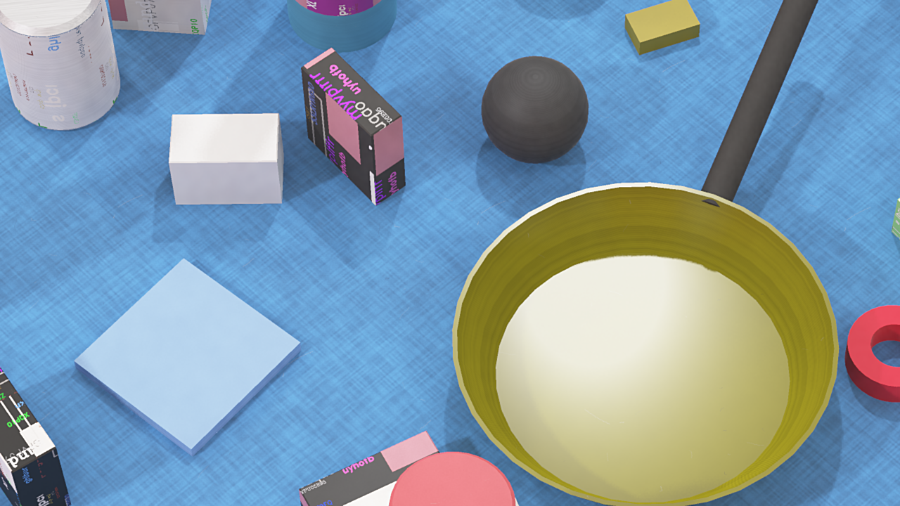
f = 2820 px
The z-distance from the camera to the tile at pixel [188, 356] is 179 centimeters.
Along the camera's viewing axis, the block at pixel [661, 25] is 193 centimeters out.
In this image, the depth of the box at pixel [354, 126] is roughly 182 centimeters.
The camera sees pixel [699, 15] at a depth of 195 centimeters.
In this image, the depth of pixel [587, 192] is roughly 182 centimeters.
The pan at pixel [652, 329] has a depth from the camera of 180 centimeters.
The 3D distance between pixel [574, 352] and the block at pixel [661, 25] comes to 27 centimeters.
